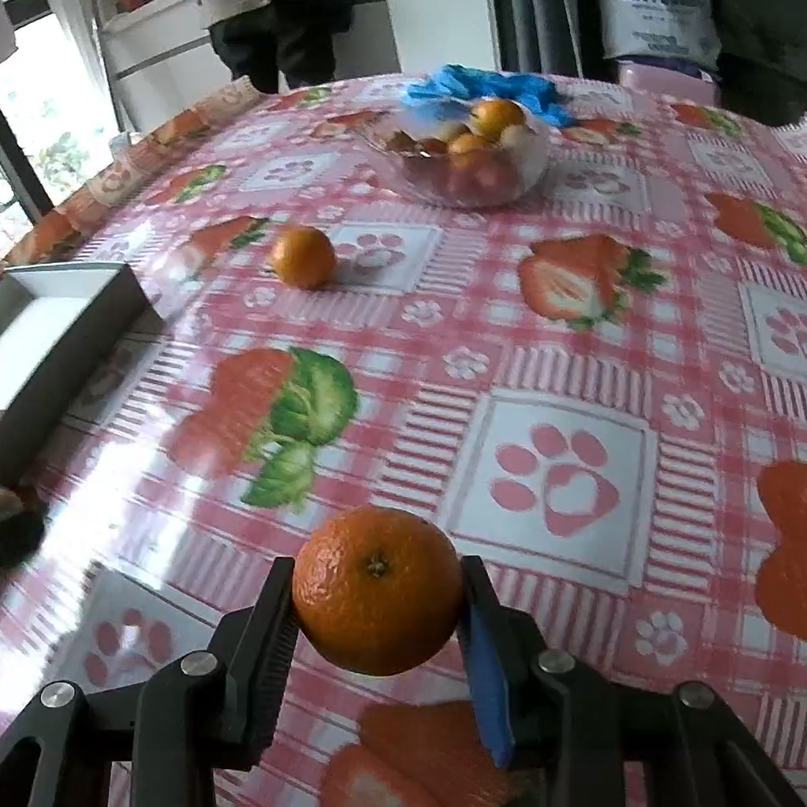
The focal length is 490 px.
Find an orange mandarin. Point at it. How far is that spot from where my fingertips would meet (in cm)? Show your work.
Where the fingertips would meet: pixel (379, 583), depth ~ 12.9 cm
Orange mandarin: pixel (377, 590), depth ~ 9.6 cm
Forward = object depth - fingertip depth = 9.6 - 12.9 = -3.3 cm
Right of the fingertips ~ -0.1 cm
Down from the fingertips ~ -0.8 cm
Total distance = sqrt(forward**2 + right**2 + down**2) = sqrt((-3.3)**2 + (-0.1)**2 + (-0.8)**2) = 3.4 cm
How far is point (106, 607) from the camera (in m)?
0.171
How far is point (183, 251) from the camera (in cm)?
32.0
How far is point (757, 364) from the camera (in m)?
0.173
